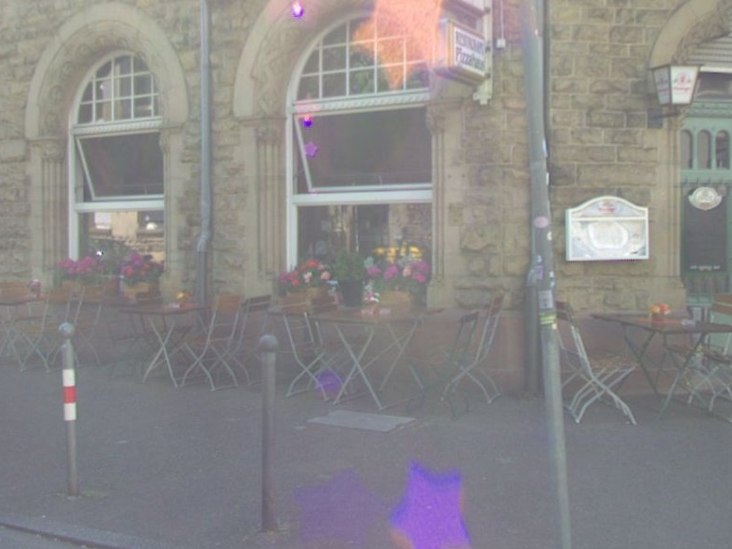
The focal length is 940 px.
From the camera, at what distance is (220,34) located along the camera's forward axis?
10071 mm

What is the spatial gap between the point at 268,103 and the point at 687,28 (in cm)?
411

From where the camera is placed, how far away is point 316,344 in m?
9.53

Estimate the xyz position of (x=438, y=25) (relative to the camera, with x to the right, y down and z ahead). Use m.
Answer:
(0.66, -2.25, 8.71)

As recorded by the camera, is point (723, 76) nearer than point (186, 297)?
Yes

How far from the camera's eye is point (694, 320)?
7549 millimetres

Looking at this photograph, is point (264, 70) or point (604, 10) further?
point (264, 70)

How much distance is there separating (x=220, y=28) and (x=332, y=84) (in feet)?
4.44

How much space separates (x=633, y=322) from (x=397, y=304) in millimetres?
2188

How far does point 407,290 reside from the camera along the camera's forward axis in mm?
9078

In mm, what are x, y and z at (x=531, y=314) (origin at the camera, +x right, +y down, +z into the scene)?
(1468, 343, 8547)

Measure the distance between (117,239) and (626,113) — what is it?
6.05 meters

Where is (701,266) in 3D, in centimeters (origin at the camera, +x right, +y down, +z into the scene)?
(317, -8, 917)

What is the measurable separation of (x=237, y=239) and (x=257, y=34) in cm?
213

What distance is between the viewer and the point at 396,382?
29.5ft

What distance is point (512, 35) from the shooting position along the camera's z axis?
8.35m

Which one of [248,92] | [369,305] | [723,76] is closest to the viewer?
[369,305]

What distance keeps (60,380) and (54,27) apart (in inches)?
180

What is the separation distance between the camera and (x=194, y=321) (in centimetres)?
1035

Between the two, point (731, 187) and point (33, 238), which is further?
point (33, 238)

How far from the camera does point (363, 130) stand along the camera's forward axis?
15191mm

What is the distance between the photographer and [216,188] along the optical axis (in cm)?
1015

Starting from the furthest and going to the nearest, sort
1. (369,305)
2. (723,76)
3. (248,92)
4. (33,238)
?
(33,238), (248,92), (723,76), (369,305)
